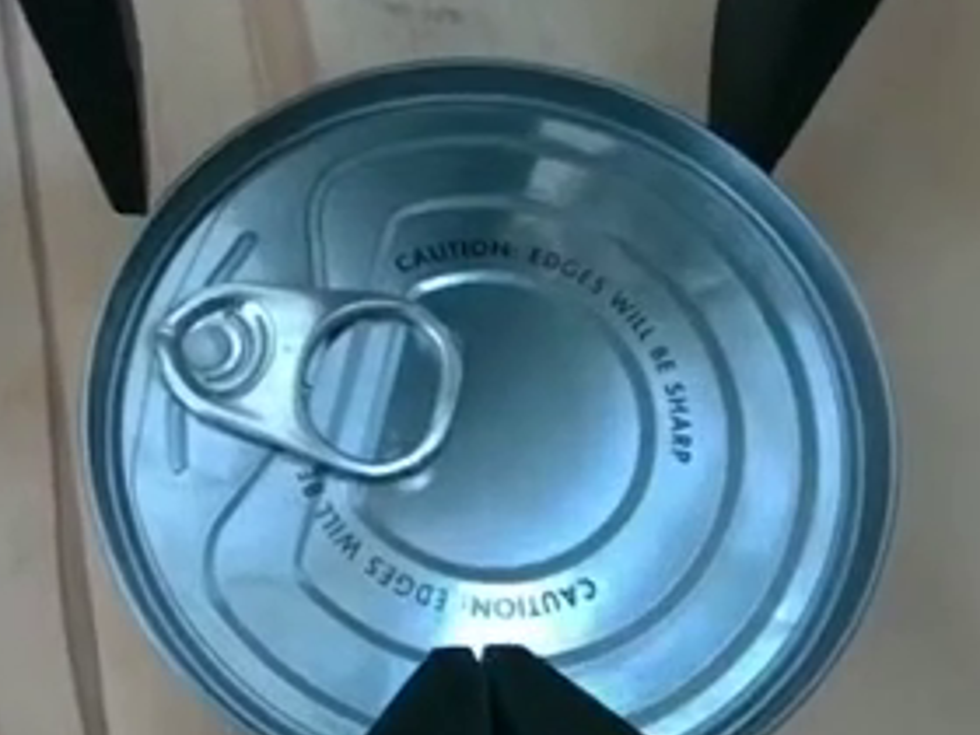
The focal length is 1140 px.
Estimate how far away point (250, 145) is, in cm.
13.0
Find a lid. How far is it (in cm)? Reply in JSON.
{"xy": [491, 407], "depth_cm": 12.4}
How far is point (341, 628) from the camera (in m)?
0.115
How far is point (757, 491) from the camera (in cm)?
12.1
